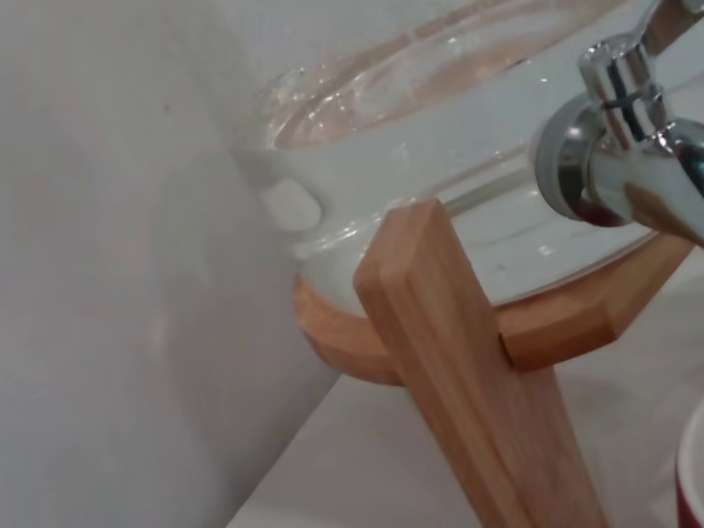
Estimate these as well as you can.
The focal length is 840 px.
1. For this image, determine the depth of the spot at <576, 79>. No need to be exact.
201 mm.
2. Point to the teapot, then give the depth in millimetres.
I can't find the teapot in this picture.
3. Find the faucet. Give the pixel, then the depth in millimetres.
<667, 164>, 175 mm
